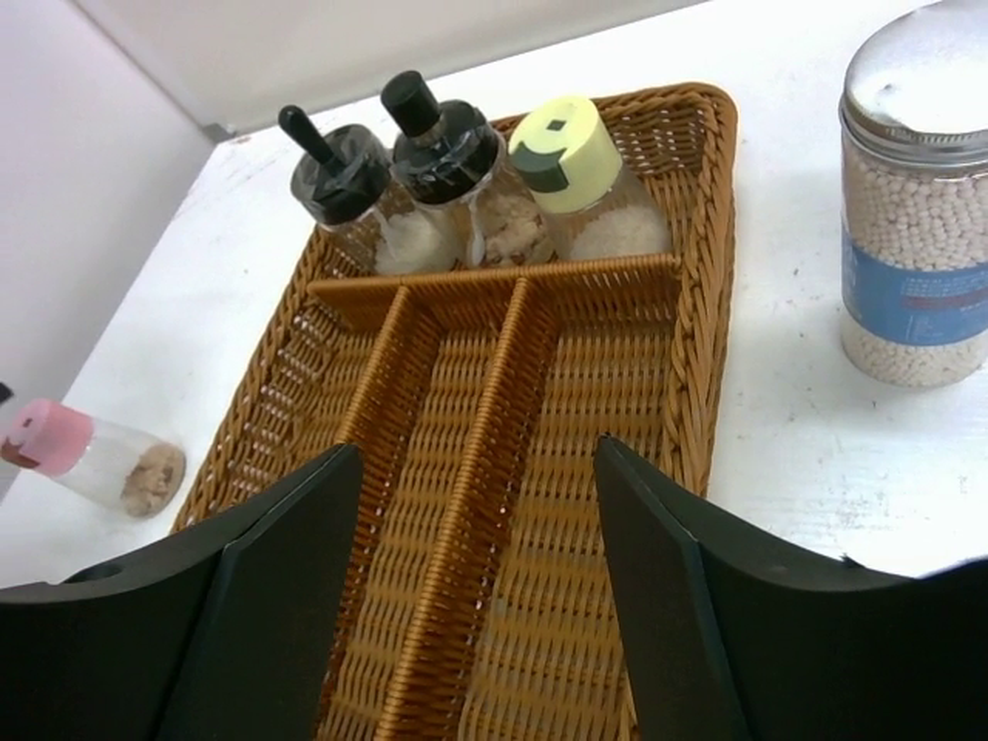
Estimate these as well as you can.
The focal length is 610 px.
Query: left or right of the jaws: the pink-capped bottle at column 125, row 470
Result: left
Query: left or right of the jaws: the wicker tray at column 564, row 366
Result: right
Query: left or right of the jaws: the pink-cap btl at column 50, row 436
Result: left
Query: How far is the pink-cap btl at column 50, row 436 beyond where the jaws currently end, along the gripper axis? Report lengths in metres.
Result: 0.149
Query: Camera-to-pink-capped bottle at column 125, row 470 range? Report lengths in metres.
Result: 0.445
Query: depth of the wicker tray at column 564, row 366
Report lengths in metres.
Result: 0.357
